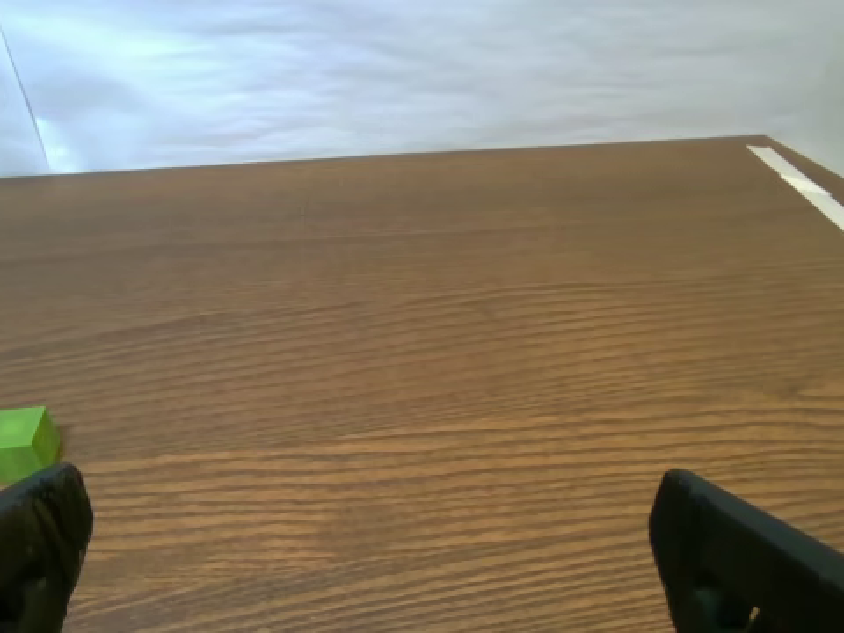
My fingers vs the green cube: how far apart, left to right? 7.0 inches to the left, approximately.
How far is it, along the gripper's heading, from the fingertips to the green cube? 5.8 inches ahead.
